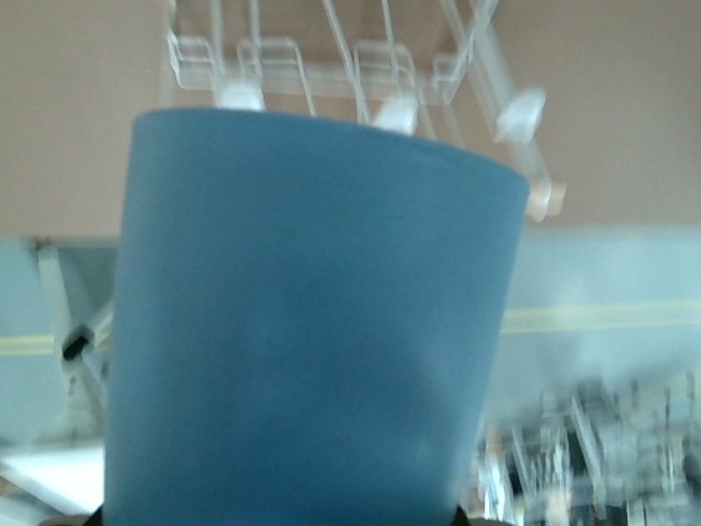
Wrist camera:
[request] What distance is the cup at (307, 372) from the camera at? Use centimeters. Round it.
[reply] 8 cm
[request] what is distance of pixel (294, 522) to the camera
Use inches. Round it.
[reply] 3 in
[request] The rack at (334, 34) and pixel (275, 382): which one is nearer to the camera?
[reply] pixel (275, 382)
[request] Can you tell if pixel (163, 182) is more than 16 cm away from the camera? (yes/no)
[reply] no
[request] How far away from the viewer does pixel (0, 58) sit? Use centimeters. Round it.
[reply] 40 cm
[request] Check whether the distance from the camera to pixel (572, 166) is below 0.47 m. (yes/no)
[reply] no
